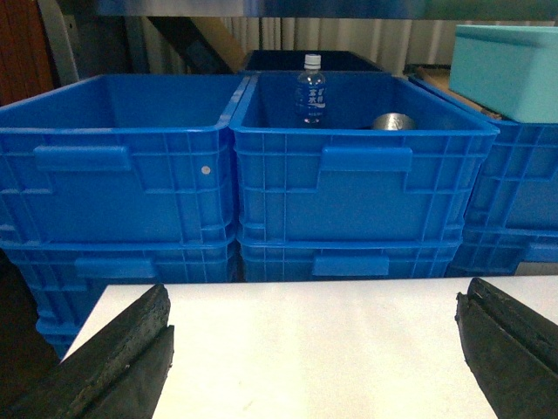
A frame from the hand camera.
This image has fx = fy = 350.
[request] At what distance from the camera does the surface at (371, 332) appear, in centimetres?
[reply] ~42.0 cm.
[request] the depth at the surface at (367, 172), in centimetres?
[reply] ~42.8 cm.
[request] How much distance lies between the surface at (371, 332) and the surface at (85, 193), point to point, in centimetres?
[reply] ~38.2 cm.
[request] Straight-line distance, the surface at (184, 346) to the surface at (527, 266), in centimetres?
[reply] ~52.1 cm.
[request] From where this photo was taken, how far away is the surface at (184, 346), in centimetres?
[reply] ~39.9 cm.
